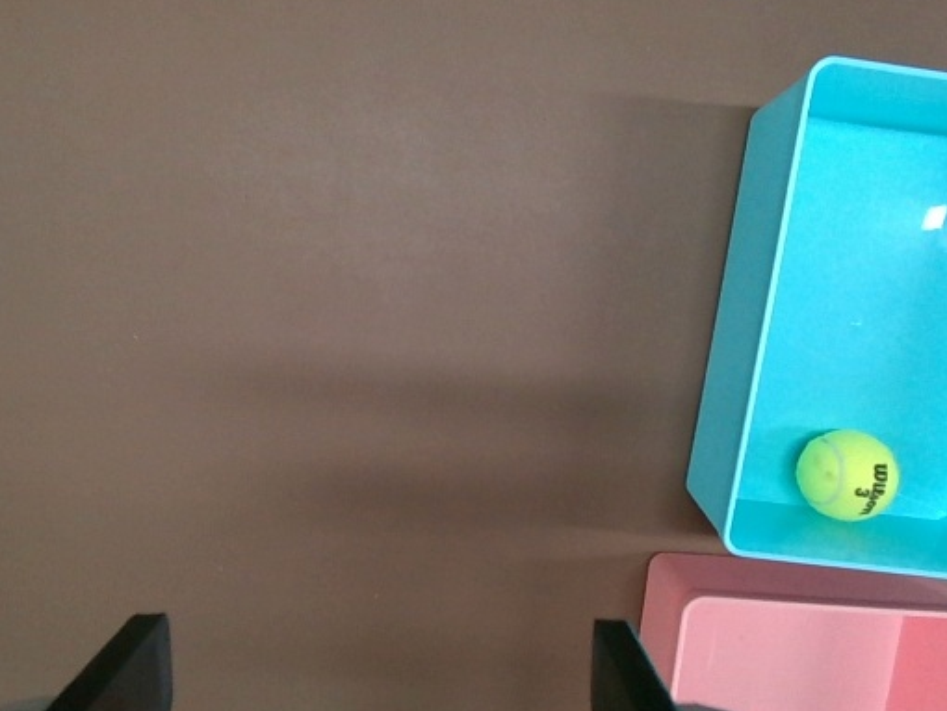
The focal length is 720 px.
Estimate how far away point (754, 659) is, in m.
0.596
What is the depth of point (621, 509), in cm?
57.9
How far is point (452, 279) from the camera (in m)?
0.548
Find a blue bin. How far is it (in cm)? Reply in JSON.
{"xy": [725, 416], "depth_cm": 50.7}
